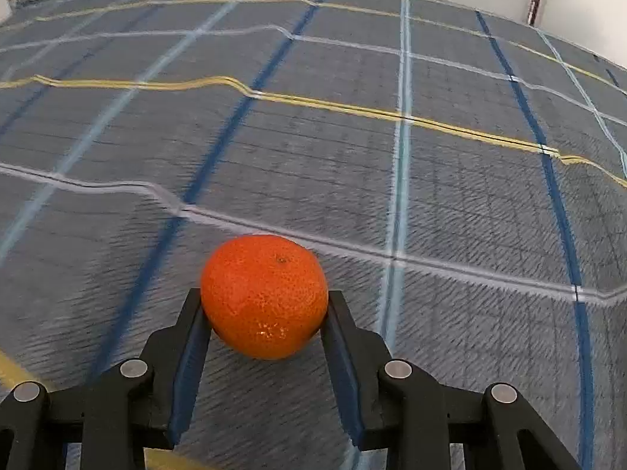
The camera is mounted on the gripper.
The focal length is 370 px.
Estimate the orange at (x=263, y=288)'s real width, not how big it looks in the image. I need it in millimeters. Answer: 38 mm, roughly.
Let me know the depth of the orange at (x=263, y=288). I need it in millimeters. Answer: It's roughly 102 mm from the lens.
